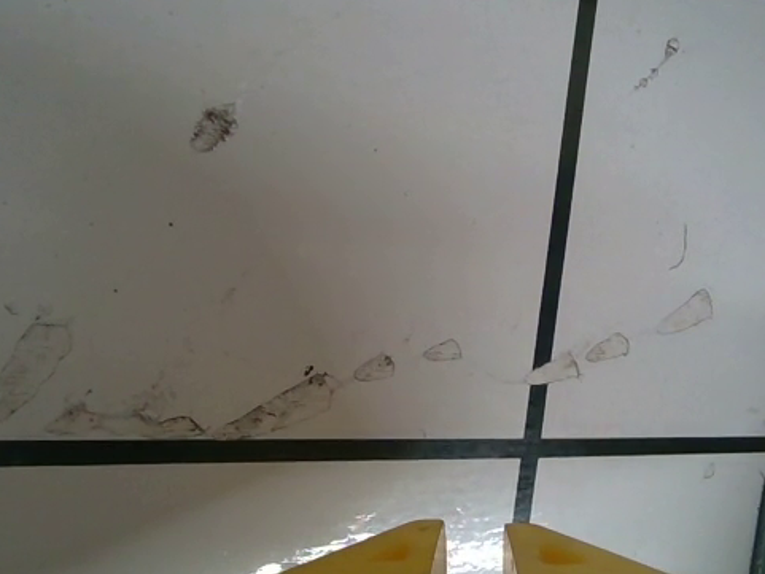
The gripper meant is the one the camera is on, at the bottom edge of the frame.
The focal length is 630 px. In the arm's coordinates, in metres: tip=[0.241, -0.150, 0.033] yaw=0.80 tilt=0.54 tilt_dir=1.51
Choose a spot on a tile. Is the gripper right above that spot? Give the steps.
Tile: pixel (743, 153)
Going straight down, the gripper lands at: (417, 491)
Error right in the image ~ 0.075 m
Error up in the image ~ 0.065 m
Image right, in the arm's axes = (cos(yaw), sin(yaw)) = (cos(0.80), sin(0.80)) = (0.697, 0.717)
Image up, in the arm's axes = (-sin(yaw), cos(yaw)) = (-0.717, 0.697)
Move = error right * image right + error up * image up = 0.075 * (0.697, 0.717) + 0.065 * (-0.717, 0.697) = (0.006, 0.099) m
New position = tip + move = (0.241, -0.150) + (0.006, 0.099) = (0.247, -0.051) m
Distance to move = sqrt(0.006**2 + 0.099**2) = 0.099 m
Lined up (within 0.02 m)? 0.099 >= 0.02, so no
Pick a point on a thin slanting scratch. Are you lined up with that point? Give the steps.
Thin slanting scratch: pixel (43, 347)
Going straight down, the gripper lands at: (417, 491)
Error right in the image ~ -0.058 m
Error up in the image ~ 0.031 m
Image right, in the arm's axes = (cos(yaw), sin(yaw)) = (cos(0.80), sin(0.80)) = (0.697, 0.717)
Image up, in the arm's axes = (-sin(yaw), cos(yaw)) = (-0.717, 0.697)
Move = error right * image right + error up * image up = -0.058 * (0.697, 0.717) + 0.031 * (-0.717, 0.697) = (-0.063, -0.020) m
New position = tip + move = (0.241, -0.150) + (-0.063, -0.020) = (0.178, -0.170) m
Distance to move = sqrt((-0.063)**2 + (-0.020)**2) = 0.066 m
Lined up (within 0.02 m)? 0.066 >= 0.02, so no
